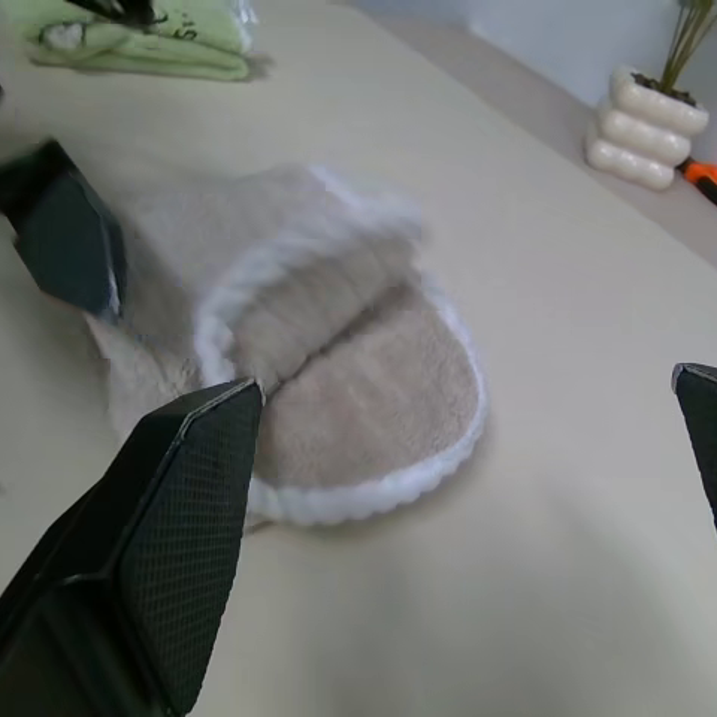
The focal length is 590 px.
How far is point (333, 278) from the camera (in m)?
0.19
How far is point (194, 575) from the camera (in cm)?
7.1
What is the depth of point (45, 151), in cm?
16.6
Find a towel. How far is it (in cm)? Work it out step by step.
Pixel: (197, 38)
Edge pixels: (24, 40), (250, 40)
Span in the image = 250 - 24 = 226 px
True span ~ 14.8 cm
Depth = focal length * true span / span in the image = 590 * 14.8 / 226 = 38.6 cm
